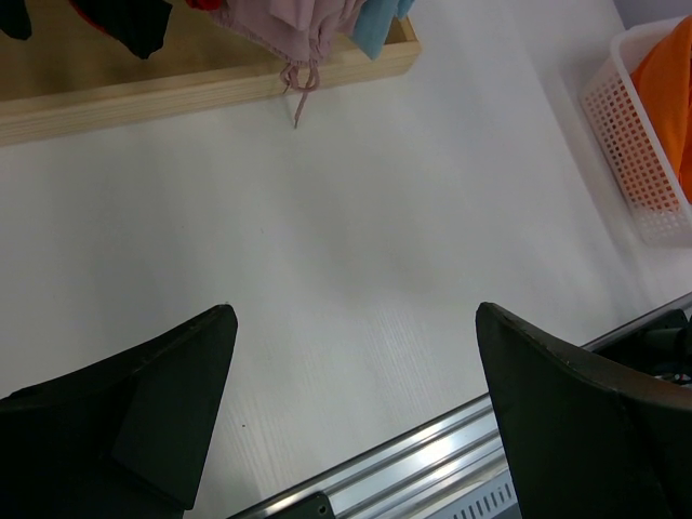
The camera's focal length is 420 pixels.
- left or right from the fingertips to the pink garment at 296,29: left
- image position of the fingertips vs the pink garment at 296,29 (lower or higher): lower
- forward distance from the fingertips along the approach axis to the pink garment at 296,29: 23.6 centimeters
